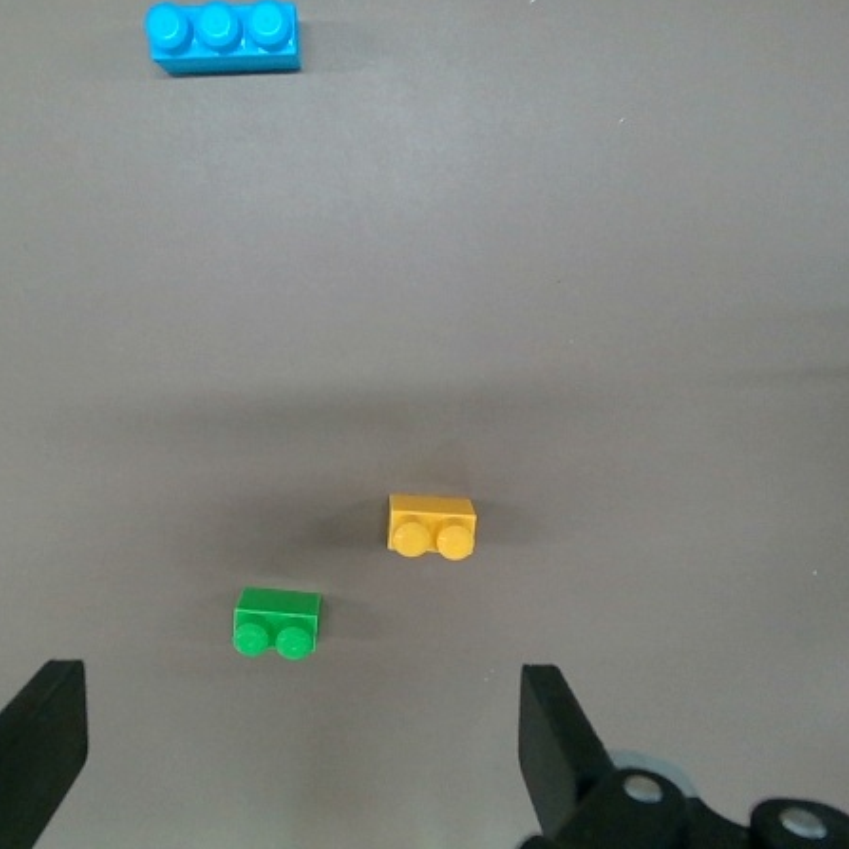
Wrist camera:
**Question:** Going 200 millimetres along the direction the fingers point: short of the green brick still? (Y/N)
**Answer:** Y.

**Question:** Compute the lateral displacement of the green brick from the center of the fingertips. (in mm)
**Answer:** left 49

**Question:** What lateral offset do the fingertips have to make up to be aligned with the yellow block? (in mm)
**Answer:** right 62

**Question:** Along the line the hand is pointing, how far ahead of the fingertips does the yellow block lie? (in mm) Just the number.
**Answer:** 363

